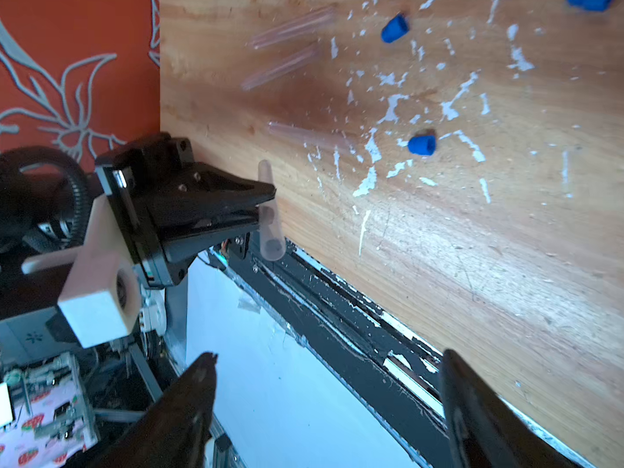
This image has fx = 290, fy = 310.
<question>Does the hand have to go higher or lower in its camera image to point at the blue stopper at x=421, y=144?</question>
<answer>up</answer>
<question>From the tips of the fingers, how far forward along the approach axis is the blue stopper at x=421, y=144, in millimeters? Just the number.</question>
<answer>183</answer>
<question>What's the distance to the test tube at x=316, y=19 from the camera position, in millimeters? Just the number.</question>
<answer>323</answer>
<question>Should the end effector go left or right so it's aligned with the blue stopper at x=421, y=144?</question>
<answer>right</answer>
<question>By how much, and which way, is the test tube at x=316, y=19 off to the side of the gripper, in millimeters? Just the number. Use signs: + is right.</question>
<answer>-17</answer>
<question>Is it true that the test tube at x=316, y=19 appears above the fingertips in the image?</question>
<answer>yes</answer>
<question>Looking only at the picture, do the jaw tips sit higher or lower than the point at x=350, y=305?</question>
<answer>lower</answer>
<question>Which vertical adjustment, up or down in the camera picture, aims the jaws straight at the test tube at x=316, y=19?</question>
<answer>up</answer>
